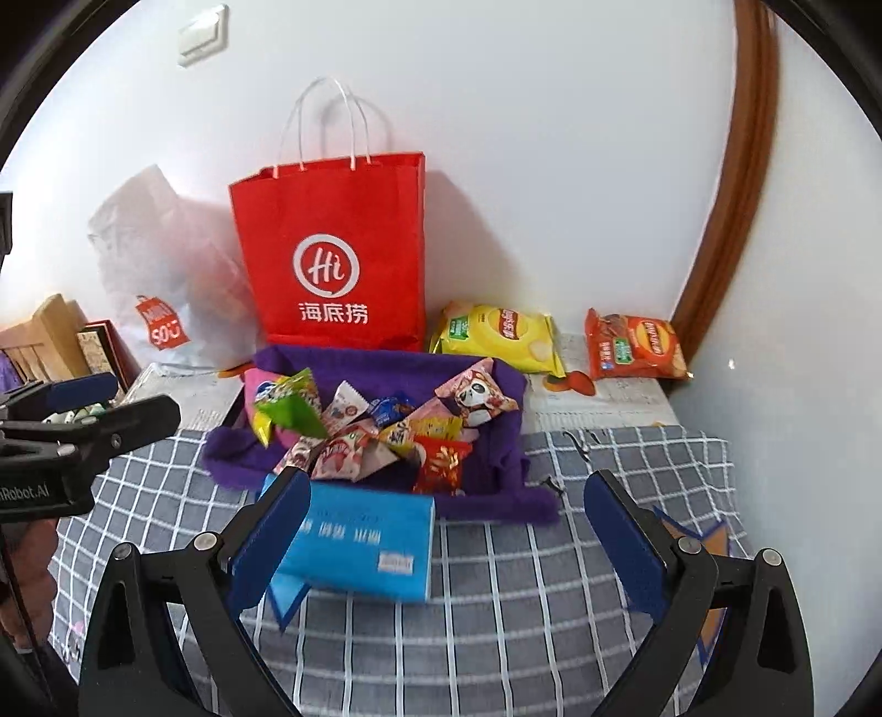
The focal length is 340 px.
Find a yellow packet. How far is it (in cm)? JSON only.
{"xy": [522, 340], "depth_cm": 46.9}
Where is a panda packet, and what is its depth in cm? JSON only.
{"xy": [479, 399], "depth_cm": 36.1}
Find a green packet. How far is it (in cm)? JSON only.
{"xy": [292, 404], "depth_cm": 28.2}
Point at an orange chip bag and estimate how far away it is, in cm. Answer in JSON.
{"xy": [638, 347], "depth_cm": 47.5}
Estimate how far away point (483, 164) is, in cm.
37.8
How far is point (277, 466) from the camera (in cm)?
32.1
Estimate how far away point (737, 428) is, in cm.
38.9
